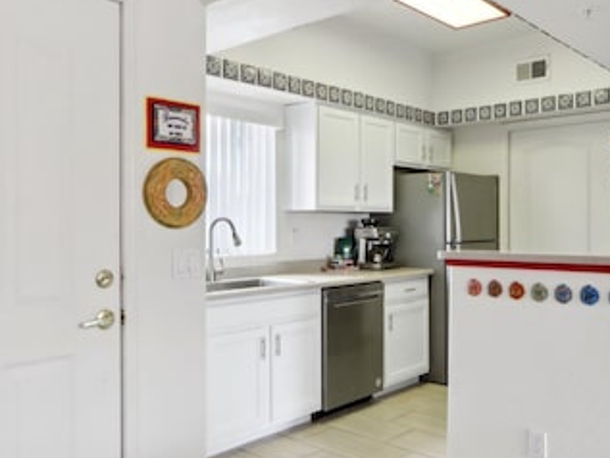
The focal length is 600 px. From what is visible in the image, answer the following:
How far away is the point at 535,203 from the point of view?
16.3ft

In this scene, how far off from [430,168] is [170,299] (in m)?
3.49

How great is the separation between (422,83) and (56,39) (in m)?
3.83

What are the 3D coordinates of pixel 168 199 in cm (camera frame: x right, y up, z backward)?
(-50, 11, -230)

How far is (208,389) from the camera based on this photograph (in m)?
3.26

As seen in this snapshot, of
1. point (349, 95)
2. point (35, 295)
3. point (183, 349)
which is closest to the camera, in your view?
point (35, 295)

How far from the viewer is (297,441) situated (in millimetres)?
3511

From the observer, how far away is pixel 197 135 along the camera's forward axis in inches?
94.7

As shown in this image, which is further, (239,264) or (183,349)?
(239,264)

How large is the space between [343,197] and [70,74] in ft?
8.39

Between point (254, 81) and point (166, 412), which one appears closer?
point (166, 412)

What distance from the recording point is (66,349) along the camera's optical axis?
2.07 meters

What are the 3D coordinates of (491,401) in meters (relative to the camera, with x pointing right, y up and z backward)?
(0.81, -0.74, -2.57)

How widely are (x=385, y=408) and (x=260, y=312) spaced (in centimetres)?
122

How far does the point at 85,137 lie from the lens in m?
2.10

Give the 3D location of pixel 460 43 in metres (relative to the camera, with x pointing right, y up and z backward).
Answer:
(1.34, 1.59, -5.04)

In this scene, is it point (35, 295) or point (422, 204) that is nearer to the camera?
point (35, 295)

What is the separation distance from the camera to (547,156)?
491 cm

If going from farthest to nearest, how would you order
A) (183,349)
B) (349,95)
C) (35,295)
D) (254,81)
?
1. (349,95)
2. (254,81)
3. (183,349)
4. (35,295)

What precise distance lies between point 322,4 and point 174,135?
31.1 inches

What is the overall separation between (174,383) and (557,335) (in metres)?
1.50

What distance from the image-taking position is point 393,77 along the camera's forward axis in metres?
4.98

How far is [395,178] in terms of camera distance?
16.3 ft
